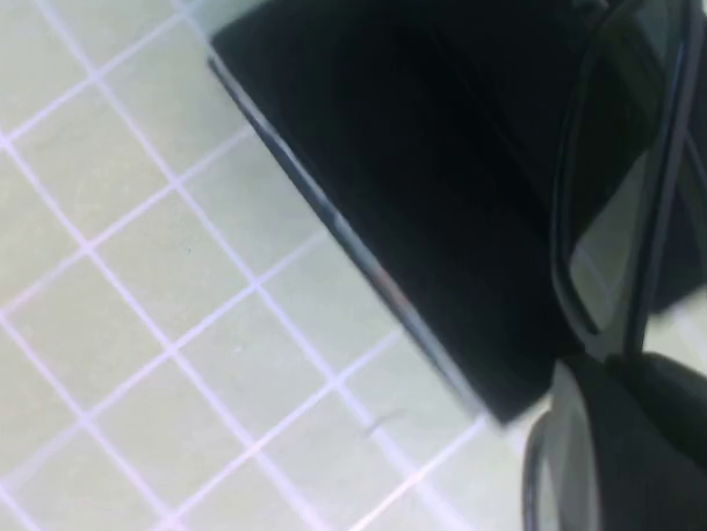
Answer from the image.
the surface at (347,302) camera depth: 27 cm
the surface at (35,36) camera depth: 25 cm
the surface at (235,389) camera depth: 26 cm
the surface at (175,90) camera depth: 26 cm
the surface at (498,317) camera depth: 24 cm
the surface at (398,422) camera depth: 27 cm
